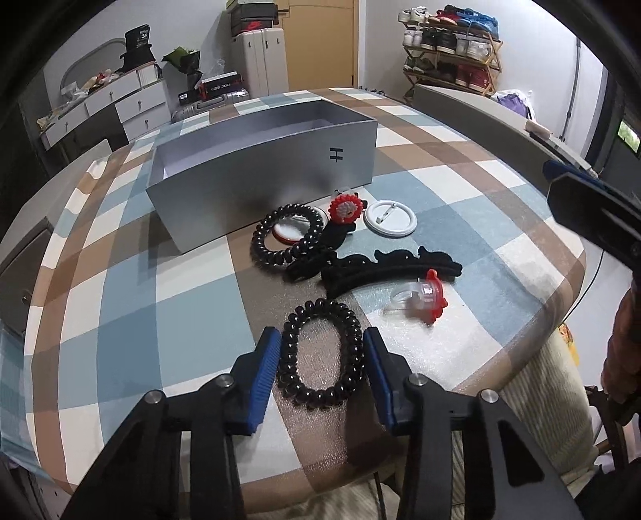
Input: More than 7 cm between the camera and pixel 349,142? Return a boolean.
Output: True
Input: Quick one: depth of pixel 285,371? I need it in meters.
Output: 0.114 m
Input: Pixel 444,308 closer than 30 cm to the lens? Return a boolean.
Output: True
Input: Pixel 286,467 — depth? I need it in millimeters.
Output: 88 mm
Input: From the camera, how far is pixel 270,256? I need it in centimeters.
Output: 15.5 cm
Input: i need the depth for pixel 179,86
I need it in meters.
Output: 1.229 m
